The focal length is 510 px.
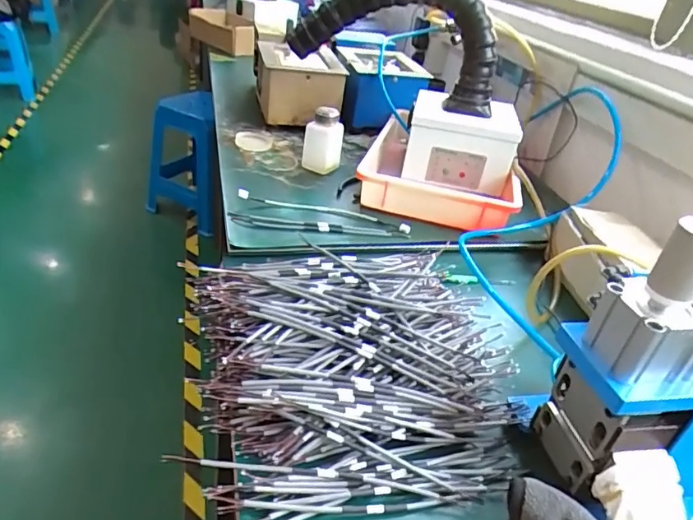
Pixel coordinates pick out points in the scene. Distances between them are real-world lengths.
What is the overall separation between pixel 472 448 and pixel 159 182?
1.881 metres

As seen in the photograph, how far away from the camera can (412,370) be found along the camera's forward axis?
485mm

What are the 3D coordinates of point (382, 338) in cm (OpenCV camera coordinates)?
(3.4, 7.4, 48.4)

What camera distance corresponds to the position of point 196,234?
1.991m

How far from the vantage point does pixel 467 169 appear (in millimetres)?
845

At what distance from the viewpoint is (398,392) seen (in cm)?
46.4

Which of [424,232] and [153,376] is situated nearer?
[424,232]

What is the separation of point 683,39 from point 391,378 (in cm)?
71.2

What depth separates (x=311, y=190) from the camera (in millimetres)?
837

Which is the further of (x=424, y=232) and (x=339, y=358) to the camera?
(x=424, y=232)

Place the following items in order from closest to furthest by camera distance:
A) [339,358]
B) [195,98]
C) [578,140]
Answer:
[339,358]
[578,140]
[195,98]

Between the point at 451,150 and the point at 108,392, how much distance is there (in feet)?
4.556

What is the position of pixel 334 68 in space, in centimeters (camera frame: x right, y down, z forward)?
(-2.4, -37.1, 99.0)

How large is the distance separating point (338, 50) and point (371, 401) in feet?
3.030

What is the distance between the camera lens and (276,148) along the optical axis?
3.116 ft

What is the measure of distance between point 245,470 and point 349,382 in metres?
0.114

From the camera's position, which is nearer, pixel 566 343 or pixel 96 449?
pixel 566 343

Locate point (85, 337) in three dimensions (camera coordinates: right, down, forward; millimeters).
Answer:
(-901, 268, 1728)

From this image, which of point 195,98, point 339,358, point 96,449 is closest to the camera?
point 339,358

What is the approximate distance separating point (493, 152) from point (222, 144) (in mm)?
479

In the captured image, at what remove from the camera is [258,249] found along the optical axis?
2.182ft

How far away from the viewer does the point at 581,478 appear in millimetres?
419

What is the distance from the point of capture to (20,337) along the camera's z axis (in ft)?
5.582
